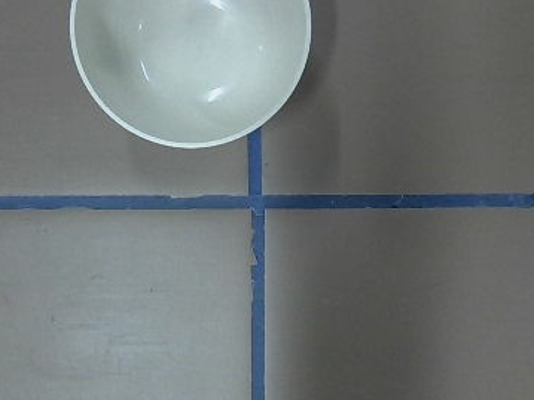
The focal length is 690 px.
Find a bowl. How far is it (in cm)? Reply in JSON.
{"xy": [189, 12], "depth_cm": 49.6}
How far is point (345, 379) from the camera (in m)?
0.515
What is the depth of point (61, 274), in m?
0.509
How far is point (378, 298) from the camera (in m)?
0.511
